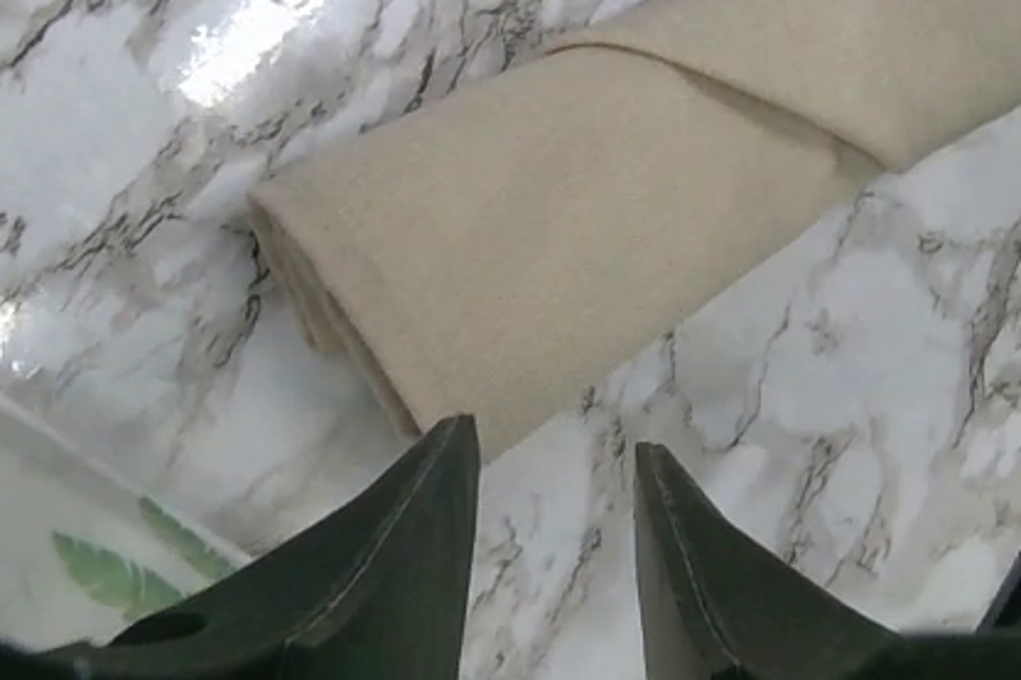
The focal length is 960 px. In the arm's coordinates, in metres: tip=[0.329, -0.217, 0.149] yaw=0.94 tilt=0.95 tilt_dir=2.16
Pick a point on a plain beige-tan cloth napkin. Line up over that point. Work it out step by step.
Plain beige-tan cloth napkin: pixel (499, 244)
Going straight down, the gripper lands at: (390, 417)
Gap right in the picture ≈ 0.029 m
Gap up in the picture ≈ 0.043 m
Picture right, in the arm's axes = (cos(yaw), sin(yaw)) = (cos(0.94), sin(0.94)) = (0.590, 0.808)
Picture up, in the arm's axes = (-sin(yaw), cos(yaw)) = (-0.808, 0.590)
Move = gap right × picture right + gap up × picture up = 0.029 × (0.590, 0.808) + 0.043 × (-0.808, 0.590) = (-0.018, 0.049) m
Goal = tip + move = (0.329, -0.217) + (-0.018, 0.049) = (0.311, -0.168) m
Distance to move = √((-0.018)² + 0.049²) = 0.052 m
Lined up before the move (within 0.02 m)? 0.052 ≥ 0.02, so no
